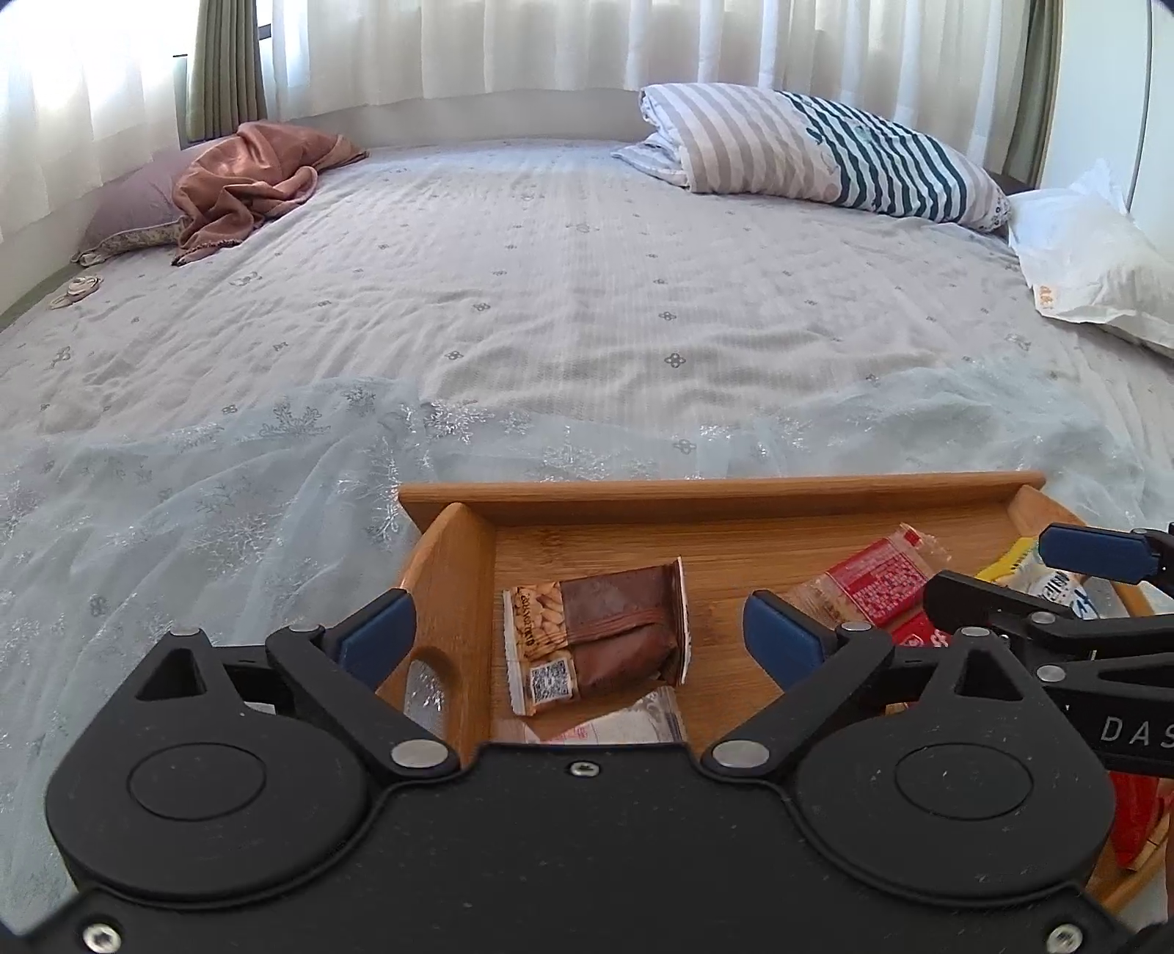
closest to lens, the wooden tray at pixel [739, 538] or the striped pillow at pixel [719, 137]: The wooden tray
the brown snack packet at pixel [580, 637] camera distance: 18.6 centimeters
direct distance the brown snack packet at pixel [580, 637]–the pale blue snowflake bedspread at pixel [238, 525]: 17.0 centimeters
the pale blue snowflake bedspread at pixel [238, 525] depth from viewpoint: 22.2 centimeters
